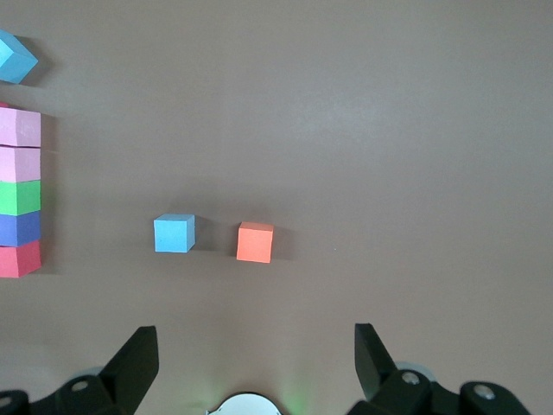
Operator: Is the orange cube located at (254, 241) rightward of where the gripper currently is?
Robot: No
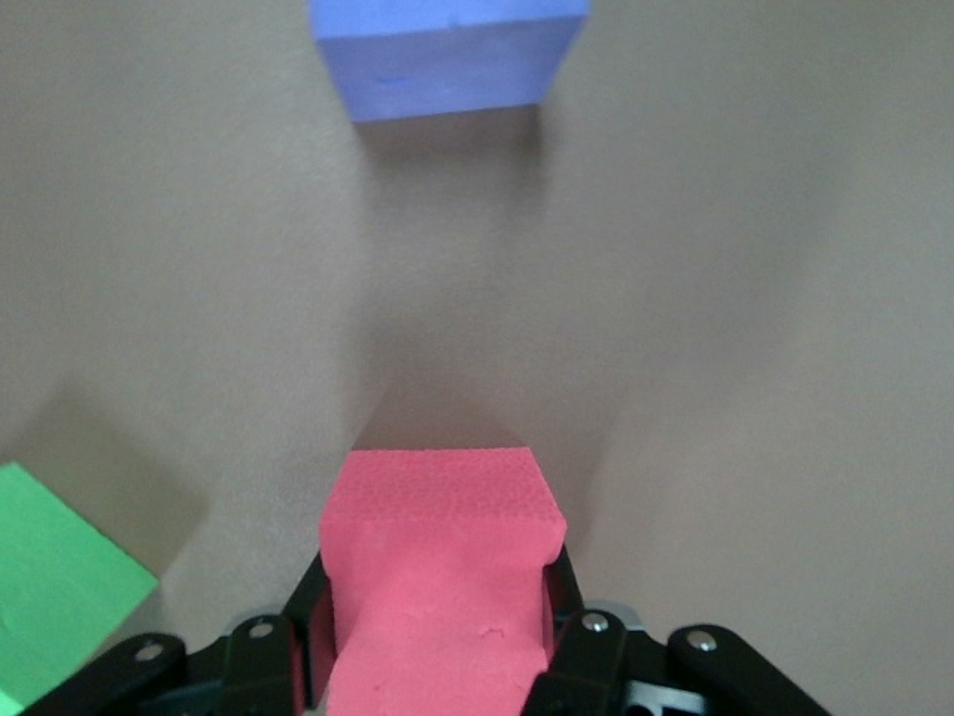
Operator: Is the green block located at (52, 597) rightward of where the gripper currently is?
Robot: No
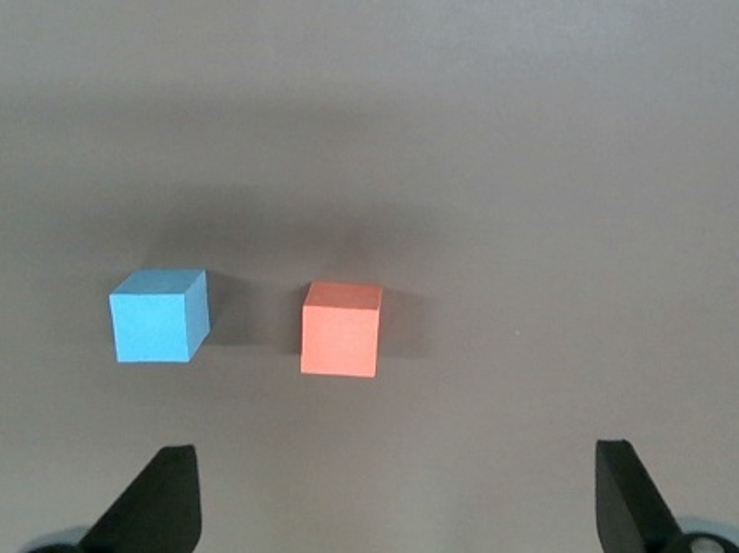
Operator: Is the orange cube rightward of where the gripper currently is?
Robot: No
